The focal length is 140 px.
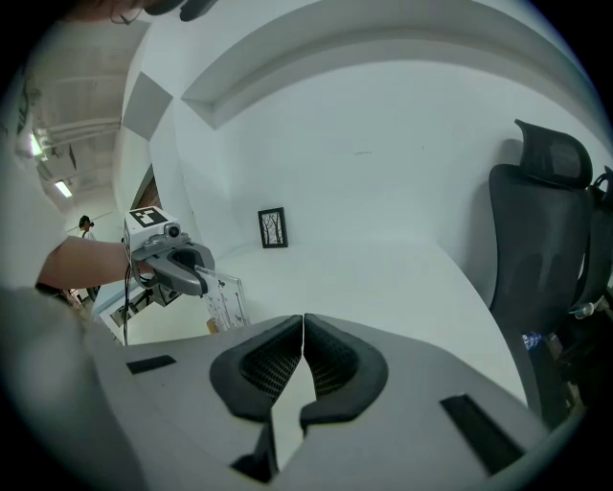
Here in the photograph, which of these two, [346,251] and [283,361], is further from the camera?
[346,251]

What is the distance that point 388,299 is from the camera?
0.785ft

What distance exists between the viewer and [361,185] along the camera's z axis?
39.9cm

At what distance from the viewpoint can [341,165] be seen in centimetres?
39.7

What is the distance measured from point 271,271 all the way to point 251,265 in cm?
10.2

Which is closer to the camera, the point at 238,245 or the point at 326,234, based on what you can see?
the point at 326,234

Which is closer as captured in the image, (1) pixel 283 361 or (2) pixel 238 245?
(1) pixel 283 361

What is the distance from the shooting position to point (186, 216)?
1.544ft

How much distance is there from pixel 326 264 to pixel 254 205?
0.381 meters

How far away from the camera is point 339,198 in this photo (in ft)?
1.438

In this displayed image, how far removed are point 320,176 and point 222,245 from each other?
0.492 metres

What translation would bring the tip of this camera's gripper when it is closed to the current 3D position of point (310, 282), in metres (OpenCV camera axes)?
(0.020, 0.041, 0.228)

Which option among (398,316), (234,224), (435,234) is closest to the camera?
(398,316)

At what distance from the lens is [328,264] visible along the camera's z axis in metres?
0.394

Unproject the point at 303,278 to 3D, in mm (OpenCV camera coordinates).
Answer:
(-5, 90, 354)

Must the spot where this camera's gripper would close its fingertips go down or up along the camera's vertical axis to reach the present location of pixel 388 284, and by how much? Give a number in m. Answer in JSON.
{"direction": "down", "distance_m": 0.035}

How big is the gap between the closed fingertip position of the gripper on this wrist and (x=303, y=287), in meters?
0.223

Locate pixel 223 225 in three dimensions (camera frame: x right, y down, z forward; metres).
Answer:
(-0.362, -0.074, 0.591)

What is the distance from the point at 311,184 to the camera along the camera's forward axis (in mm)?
453

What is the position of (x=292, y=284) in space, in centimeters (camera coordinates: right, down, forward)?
(-3.0, 10.1, 34.0)

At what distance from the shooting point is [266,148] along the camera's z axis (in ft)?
1.497

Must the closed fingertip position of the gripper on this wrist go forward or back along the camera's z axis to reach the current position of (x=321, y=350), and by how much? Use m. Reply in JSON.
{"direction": "back", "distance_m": 0.024}

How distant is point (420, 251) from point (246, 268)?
1.756ft

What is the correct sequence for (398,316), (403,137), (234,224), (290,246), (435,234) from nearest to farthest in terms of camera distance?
(398,316), (403,137), (435,234), (290,246), (234,224)

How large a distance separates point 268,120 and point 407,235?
0.607 meters

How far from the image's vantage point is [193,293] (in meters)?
0.135

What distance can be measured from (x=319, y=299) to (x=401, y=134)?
47.6 centimetres
